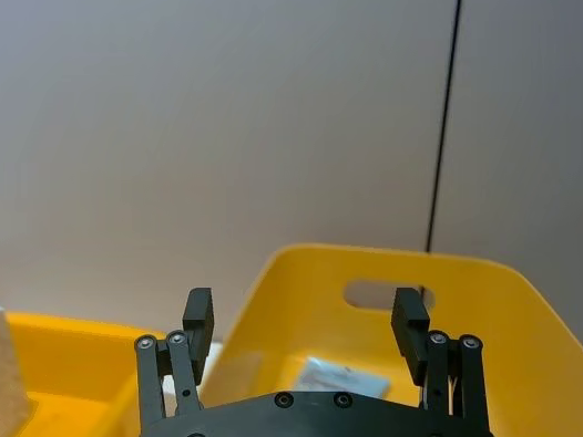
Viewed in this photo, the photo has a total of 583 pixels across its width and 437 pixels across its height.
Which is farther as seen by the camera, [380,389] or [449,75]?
[380,389]

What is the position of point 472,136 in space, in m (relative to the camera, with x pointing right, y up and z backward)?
(0.148, 0.067, -0.359)

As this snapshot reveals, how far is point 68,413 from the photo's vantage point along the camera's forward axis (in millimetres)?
344

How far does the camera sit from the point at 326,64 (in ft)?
1.151

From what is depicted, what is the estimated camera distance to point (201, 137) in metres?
0.379

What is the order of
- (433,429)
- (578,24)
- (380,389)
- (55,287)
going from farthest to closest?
(55,287) → (380,389) → (578,24) → (433,429)

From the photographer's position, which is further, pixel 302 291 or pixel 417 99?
pixel 302 291

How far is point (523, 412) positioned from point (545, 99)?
23.6cm

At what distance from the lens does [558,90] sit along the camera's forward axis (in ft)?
1.115

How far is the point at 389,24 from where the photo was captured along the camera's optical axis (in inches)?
13.27

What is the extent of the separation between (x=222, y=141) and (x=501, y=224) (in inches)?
9.93

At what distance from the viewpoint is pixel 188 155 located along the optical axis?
38.5 centimetres

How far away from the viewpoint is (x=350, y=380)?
394 mm

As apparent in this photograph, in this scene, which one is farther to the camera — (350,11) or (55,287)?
(55,287)

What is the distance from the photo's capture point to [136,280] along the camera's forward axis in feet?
1.422

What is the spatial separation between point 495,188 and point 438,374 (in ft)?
0.895

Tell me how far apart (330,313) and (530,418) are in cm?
17.1

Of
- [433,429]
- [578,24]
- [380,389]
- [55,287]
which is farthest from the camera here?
[55,287]

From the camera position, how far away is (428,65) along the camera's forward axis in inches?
13.55

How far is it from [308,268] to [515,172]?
192mm

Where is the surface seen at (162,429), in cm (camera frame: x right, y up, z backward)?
(-3.4, -5.6, -11.3)

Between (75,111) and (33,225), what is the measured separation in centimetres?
12.8

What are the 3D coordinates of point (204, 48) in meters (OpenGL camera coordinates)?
(-0.072, 0.141, -0.354)
